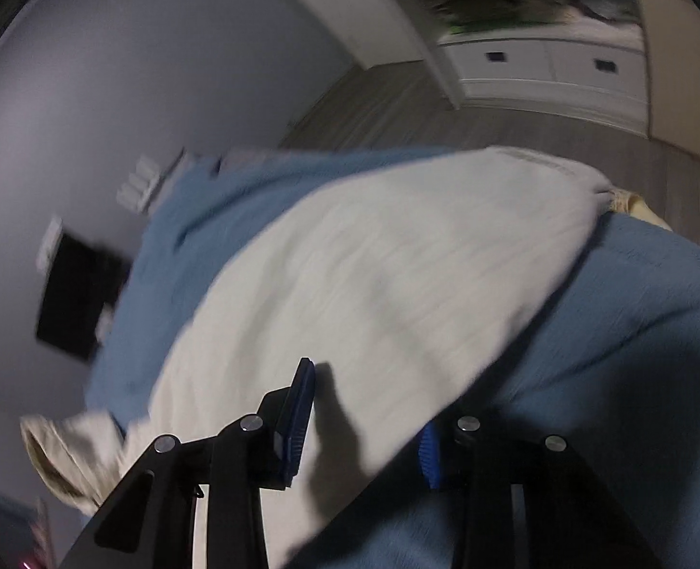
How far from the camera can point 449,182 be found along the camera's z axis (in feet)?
0.417

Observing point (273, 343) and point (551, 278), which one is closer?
point (551, 278)

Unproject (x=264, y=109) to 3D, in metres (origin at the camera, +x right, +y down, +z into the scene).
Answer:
(-0.533, -1.079, 1.558)

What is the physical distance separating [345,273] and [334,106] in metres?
1.984

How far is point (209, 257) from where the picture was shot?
0.919 ft

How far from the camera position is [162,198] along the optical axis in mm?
1294

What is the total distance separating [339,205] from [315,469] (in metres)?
0.125

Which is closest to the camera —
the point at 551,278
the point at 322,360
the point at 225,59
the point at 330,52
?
the point at 551,278

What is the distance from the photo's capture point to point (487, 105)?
96.8 centimetres

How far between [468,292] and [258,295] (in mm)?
106

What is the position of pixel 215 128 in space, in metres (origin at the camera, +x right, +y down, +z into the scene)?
(-0.780, -0.905, 1.422)

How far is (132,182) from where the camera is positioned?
122.5cm

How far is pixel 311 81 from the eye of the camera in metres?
1.664

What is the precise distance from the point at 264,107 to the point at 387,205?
1852 millimetres

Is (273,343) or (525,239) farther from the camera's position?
(273,343)

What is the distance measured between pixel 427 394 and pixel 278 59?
6.824ft

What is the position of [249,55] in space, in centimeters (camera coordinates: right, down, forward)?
(-63.1, -141.3, 134.6)

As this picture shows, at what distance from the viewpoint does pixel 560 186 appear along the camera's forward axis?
0.318ft

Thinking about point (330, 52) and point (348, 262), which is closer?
point (348, 262)

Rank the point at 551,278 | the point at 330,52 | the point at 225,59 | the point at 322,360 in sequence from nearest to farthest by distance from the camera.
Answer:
1. the point at 551,278
2. the point at 322,360
3. the point at 225,59
4. the point at 330,52

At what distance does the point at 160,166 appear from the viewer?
129.8cm

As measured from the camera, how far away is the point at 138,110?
1.105m

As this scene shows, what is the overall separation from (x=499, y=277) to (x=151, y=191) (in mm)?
1697
